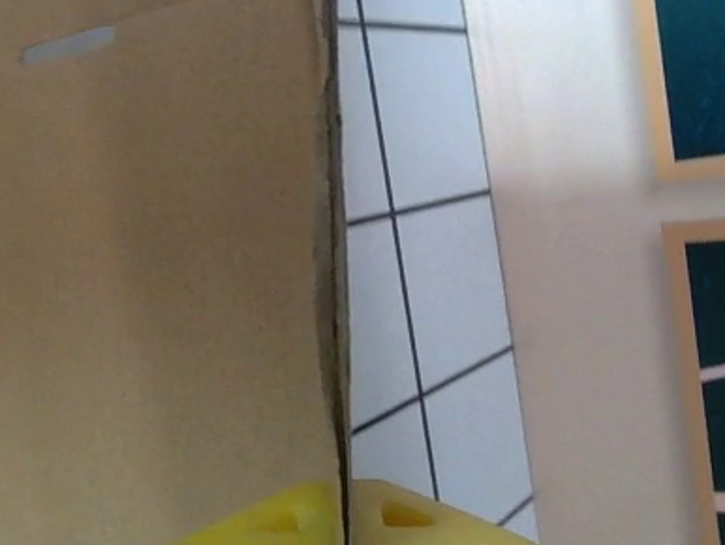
1. farther from camera: point column 444, row 508 or point column 617, row 32?
Point column 617, row 32.
2. Is point column 545, row 87 at a shallower depth than point column 181, row 337?
No.
3. What's the range from the camera to point column 620, row 433?
17.5 inches.
4. Hey, which is nearer the camera, point column 145, row 66 or point column 562, row 57?
Point column 145, row 66.
